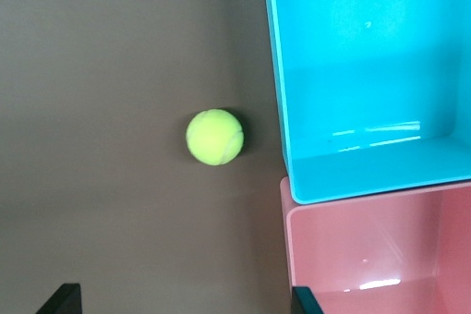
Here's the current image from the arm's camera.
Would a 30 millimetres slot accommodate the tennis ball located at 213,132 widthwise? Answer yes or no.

No

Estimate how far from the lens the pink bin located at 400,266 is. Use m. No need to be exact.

0.53 metres

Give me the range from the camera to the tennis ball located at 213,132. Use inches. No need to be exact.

16 inches

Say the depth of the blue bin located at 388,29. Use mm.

411 millimetres

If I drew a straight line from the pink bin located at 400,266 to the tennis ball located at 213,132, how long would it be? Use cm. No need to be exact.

36 centimetres

